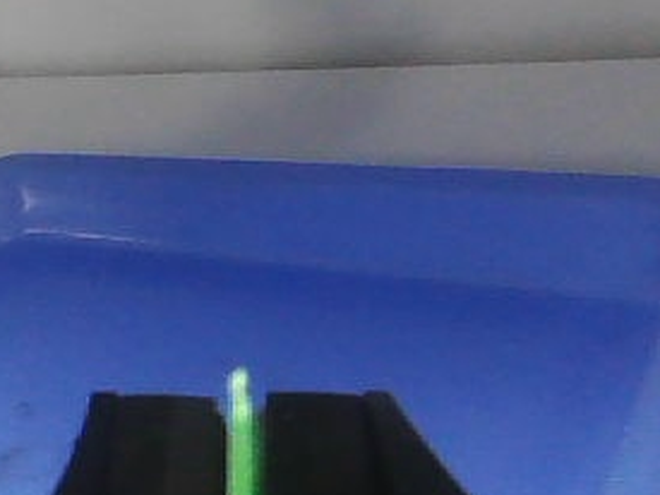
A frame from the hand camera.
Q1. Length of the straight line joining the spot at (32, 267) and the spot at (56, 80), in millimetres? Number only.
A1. 210

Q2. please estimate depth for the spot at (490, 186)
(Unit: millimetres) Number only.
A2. 386

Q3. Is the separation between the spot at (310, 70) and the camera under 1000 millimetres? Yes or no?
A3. yes

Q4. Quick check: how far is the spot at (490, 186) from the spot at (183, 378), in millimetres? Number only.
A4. 118

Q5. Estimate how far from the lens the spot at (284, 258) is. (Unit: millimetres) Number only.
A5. 431

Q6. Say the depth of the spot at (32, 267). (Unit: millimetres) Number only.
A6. 475

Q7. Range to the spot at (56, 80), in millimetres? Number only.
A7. 655

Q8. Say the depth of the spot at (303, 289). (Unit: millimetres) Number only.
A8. 415

